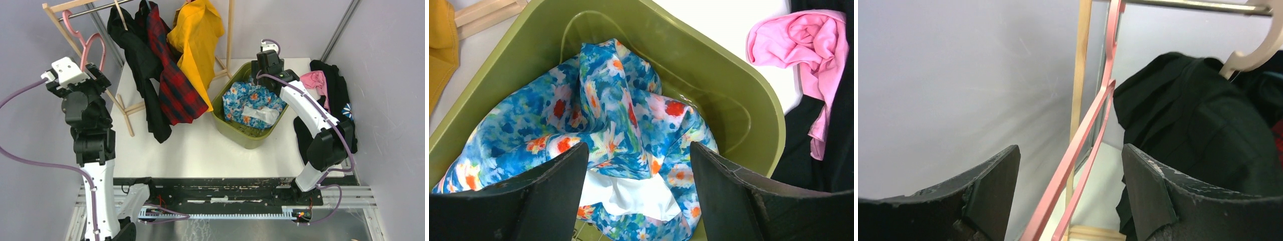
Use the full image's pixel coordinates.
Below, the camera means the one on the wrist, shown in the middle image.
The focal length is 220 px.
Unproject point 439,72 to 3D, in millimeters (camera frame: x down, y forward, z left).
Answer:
(-71, 311, 290)

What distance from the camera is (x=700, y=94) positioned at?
0.316 meters

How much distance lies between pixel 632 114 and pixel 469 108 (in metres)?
0.142

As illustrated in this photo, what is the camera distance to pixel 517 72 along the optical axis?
0.711 ft

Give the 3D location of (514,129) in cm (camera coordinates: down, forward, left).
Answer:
(0.7, 19.8, 11.5)

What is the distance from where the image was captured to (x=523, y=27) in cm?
19.1

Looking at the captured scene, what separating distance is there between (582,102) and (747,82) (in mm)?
176

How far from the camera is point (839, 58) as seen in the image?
333 millimetres

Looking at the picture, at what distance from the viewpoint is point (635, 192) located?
310 mm

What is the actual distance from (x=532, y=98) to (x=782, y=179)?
41.2 centimetres

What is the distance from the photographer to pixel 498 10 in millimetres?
322

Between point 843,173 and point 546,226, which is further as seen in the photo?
point 843,173

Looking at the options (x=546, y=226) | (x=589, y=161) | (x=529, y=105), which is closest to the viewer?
(x=546, y=226)

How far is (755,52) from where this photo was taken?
0.379 m

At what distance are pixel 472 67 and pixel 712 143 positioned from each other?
0.376m

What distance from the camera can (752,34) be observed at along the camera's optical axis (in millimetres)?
383

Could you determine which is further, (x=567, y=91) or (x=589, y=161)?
(x=567, y=91)
